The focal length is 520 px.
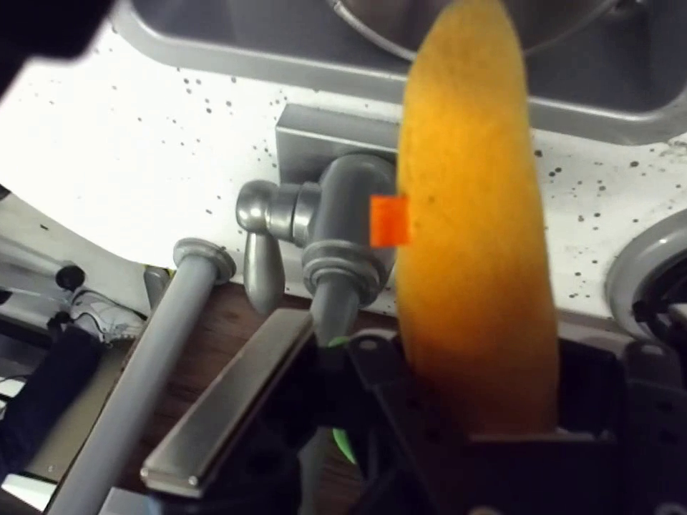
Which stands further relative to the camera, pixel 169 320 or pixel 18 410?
pixel 18 410

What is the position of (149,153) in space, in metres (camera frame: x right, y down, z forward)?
(-0.110, -0.059, 0.305)

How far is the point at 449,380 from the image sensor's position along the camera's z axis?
118mm

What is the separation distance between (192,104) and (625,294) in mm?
244

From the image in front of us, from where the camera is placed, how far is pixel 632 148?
21.7 cm

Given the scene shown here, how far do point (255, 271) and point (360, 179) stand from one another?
96 mm

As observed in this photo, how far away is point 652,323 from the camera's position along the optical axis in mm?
273

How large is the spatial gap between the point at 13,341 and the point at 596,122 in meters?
2.273

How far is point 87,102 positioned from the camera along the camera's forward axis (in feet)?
0.931

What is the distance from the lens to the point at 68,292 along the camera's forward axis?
5.874 ft

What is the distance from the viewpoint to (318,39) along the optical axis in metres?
0.214

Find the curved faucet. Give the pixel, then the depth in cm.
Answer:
(351,214), 23.3 cm

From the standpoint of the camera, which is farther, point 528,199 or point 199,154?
point 199,154

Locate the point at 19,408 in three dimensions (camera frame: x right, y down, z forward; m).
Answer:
(-0.958, 0.450, 1.610)

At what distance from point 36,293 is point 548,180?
6.424ft

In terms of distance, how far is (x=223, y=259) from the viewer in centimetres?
37.6

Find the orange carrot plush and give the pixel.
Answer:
(472,179)

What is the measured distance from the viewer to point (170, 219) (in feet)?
1.164

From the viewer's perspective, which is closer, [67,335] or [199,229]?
[199,229]
